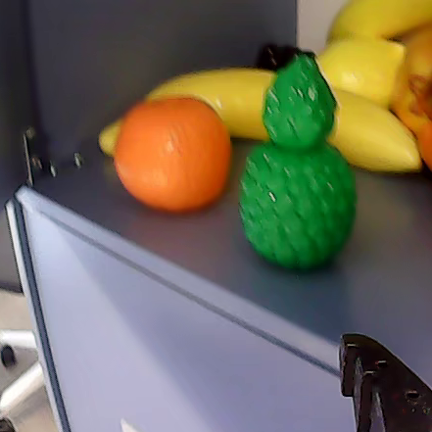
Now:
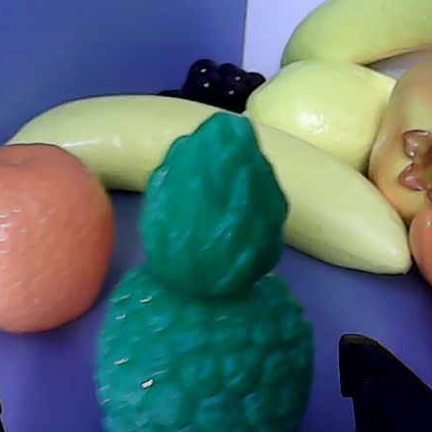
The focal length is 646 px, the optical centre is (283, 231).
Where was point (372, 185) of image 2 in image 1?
[394, 116]
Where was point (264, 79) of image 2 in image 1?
[314, 54]
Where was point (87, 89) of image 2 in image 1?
[187, 70]
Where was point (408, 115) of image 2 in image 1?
[412, 66]
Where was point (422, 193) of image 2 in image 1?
[425, 116]
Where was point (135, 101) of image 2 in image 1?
[227, 74]
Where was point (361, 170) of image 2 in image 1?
[387, 108]
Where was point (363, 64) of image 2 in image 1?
[384, 38]
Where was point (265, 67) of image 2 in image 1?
[315, 45]
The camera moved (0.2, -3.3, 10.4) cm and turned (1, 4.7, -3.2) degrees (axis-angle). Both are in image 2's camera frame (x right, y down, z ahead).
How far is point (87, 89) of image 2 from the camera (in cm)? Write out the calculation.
Same point in image 1: (187, 70)
Lens distortion: too large to triangulate
Depth by eye ≈ 27.9 cm
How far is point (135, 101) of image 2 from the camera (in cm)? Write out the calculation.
Same point in image 1: (227, 74)
Lens distortion: small
Corrected for the turn = (227, 74) rotated by (-1, -4.7, 3.2) degrees = (182, 80)
Disparity in x = 182 - 135 = 47 px
Pixels from centre = 182 - 283 = -101 px
Depth = (focal length * move right - pixels from centre * move ahead) / disparity = (646 * 0.2 - (-101) * 10.4) / 47 = (129.2 - (-1050.4)) / 47 = 1179.6 / 47 = 25.1 cm
